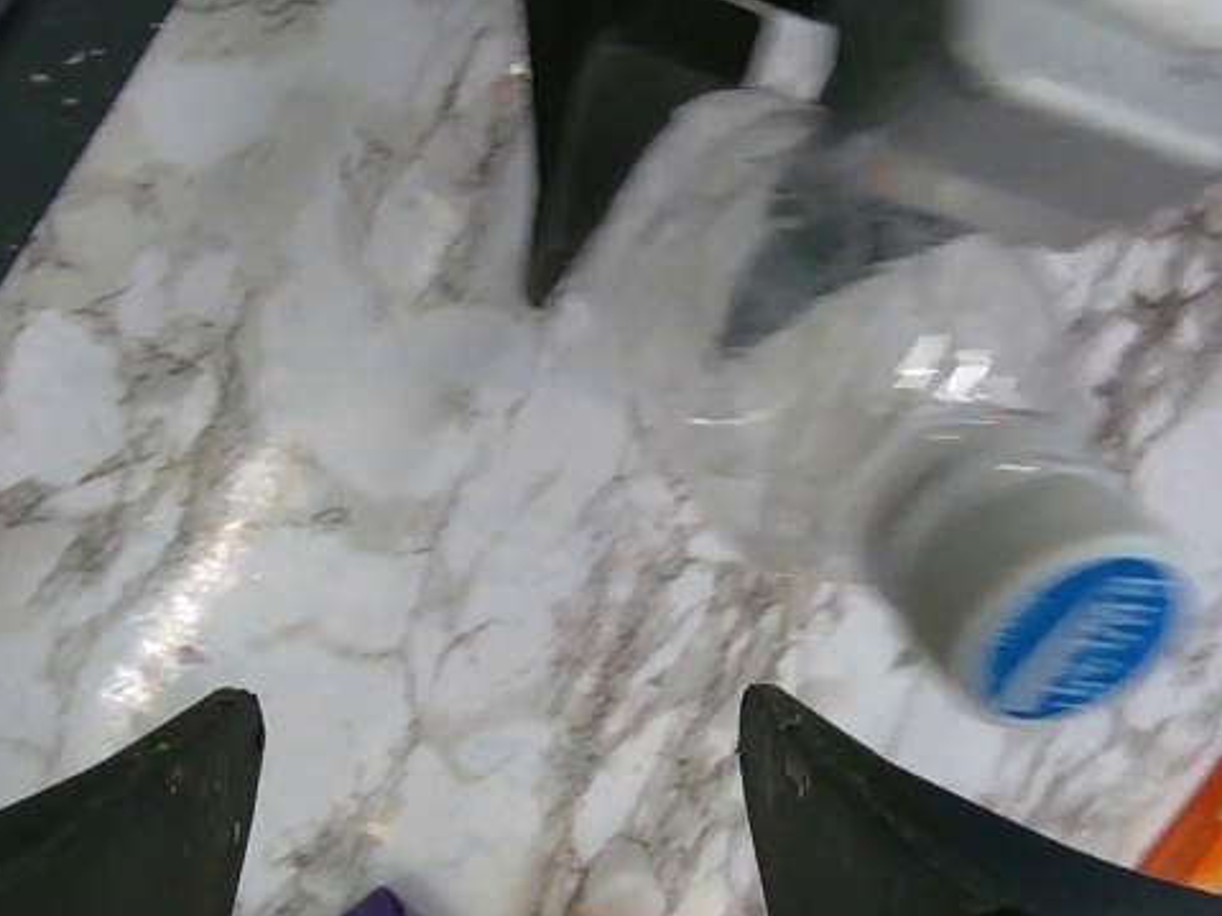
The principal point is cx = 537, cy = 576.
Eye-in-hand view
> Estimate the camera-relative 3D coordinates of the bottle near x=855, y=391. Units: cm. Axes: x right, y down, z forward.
(4.2, -2.5, 13.3)
